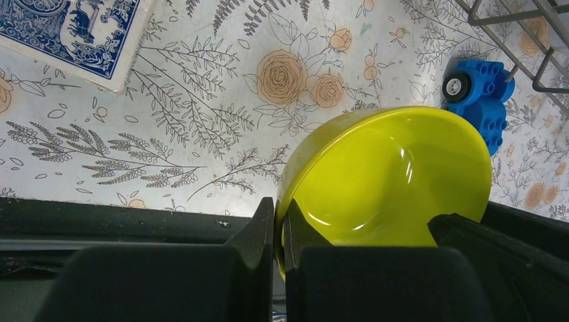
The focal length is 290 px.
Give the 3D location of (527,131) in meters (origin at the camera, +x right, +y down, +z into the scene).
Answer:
(0.294, -0.040, 0.346)

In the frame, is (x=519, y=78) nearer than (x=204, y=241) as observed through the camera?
No

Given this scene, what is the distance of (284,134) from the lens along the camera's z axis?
0.23 metres

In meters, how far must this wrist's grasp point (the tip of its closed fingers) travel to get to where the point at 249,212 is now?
0.10

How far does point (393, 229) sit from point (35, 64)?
0.23 m

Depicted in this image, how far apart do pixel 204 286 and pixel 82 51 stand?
17.1cm

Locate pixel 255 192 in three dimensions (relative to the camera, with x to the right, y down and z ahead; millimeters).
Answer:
(-25, 23, 234)

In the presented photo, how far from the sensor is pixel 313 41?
215 mm

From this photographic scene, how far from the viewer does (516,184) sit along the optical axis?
0.37 meters

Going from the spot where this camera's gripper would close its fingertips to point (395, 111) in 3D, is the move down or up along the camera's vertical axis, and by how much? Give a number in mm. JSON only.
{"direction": "up", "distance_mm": 39}

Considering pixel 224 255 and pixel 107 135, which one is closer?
pixel 224 255

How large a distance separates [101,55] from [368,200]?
6.81 inches

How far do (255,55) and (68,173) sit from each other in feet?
0.47

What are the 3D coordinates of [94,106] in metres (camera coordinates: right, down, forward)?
(-0.118, -0.035, 0.175)

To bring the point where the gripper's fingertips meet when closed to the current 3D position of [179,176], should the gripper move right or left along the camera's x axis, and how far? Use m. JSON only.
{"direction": "left", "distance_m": 0.074}

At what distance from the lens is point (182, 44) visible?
0.18 m

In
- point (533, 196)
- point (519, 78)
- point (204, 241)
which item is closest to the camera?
point (204, 241)

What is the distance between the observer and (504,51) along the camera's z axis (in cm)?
23.6

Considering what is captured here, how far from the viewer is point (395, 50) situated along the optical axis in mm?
244

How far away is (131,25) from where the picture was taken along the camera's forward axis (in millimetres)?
155

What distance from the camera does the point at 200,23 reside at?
7.23 inches

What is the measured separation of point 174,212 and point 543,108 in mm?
429

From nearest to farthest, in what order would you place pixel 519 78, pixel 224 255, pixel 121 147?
1. pixel 224 255
2. pixel 121 147
3. pixel 519 78

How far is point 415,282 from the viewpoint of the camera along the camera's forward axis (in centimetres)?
3.2

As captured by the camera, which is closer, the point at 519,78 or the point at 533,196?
the point at 519,78

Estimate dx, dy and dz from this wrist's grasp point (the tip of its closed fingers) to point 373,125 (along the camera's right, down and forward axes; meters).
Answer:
(0.050, -0.040, 0.009)

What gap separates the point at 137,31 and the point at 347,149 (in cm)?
13.3
